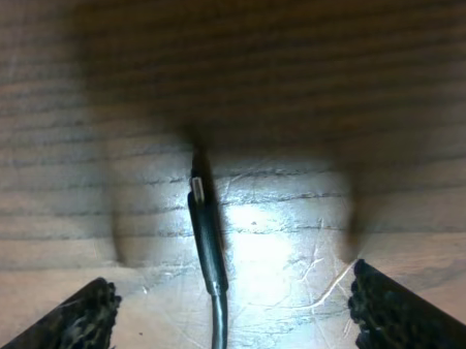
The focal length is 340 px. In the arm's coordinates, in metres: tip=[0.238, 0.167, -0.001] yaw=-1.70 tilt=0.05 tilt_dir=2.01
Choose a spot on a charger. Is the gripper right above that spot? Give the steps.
Charger: at (207, 243)
Spot straight below the gripper: (222, 281)
Error right in the picture ≈ -0.004 m
Error up in the picture ≈ 0.015 m
Picture right, in the arm's axes = (cos(yaw), sin(yaw)) = (cos(-1.70), sin(-1.70)) = (-0.129, -0.992)
Picture up, in the arm's axes = (-sin(yaw), cos(yaw)) = (0.992, -0.129)
Move = error right × picture right + error up × picture up = -0.004 × (-0.129, -0.992) + 0.015 × (0.992, -0.129) = (0.015, 0.002) m
Target = tip + move = (0.238, 0.167) + (0.015, 0.002) = (0.253, 0.169) m
Length of the move = √(0.015² + 0.002²) = 0.015 m
Lined up (within 0.02 m)? 0.015 < 0.02, so yes
